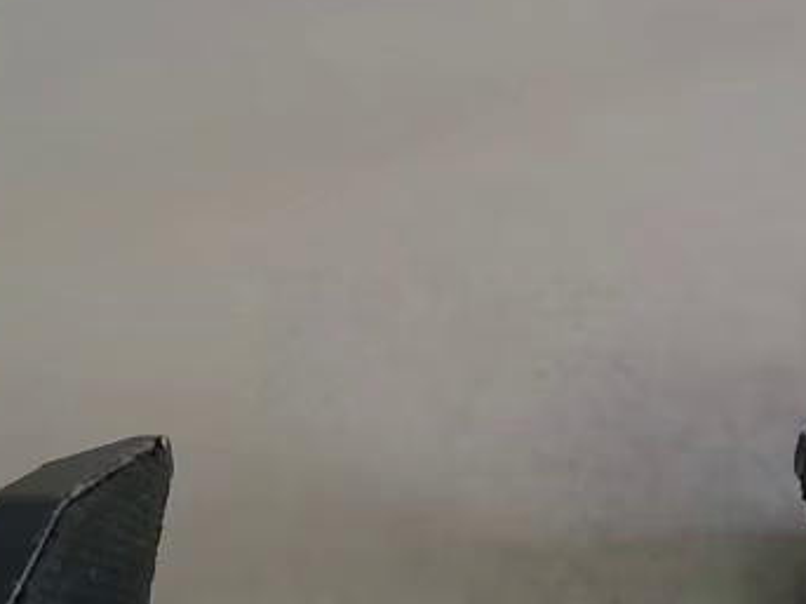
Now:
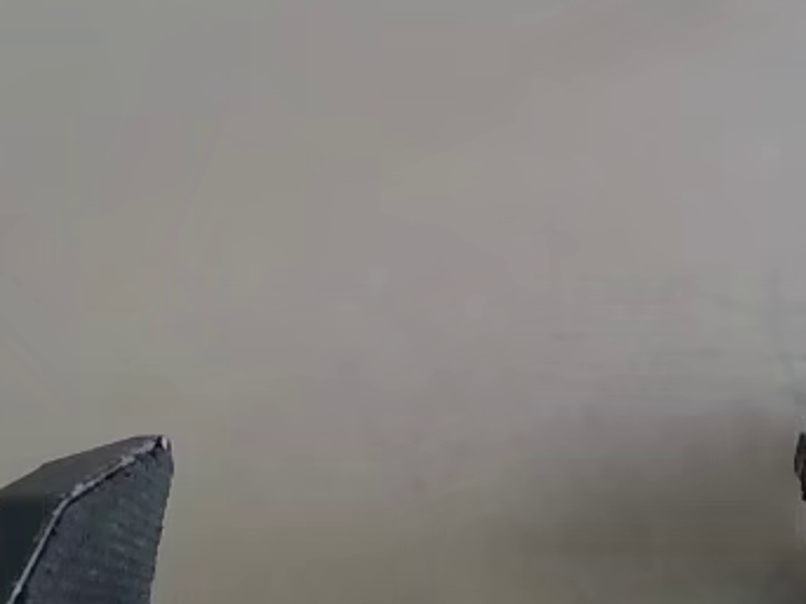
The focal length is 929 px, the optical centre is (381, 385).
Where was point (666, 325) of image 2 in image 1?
[702, 298]
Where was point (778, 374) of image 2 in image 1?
out of view
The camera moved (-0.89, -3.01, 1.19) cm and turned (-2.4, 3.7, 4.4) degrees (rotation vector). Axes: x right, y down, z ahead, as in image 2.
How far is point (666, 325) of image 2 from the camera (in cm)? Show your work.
Match in image 1: (702, 298)
Lens distortion: small
Without the rotation = (702, 298) rotated by (2.4, -3.7, -4.4) degrees = (629, 239)
Parallax in y = 239 − 325 = -86 px
Pixels from centre = 239 − 385 = -146 px
Depth = (focal length × move down − pixels from centre × move ahead) / parallax = (929 × (-3.01) − (-146) × 1.19) / (-86) = (-2796.29 − (-173.74)) / (-86) = -2622.55 / (-86) = 30.5 cm
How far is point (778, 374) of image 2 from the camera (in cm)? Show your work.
Match in image 1: out of view, so can't triangulate
Depth by eye ≈ 28.5 cm
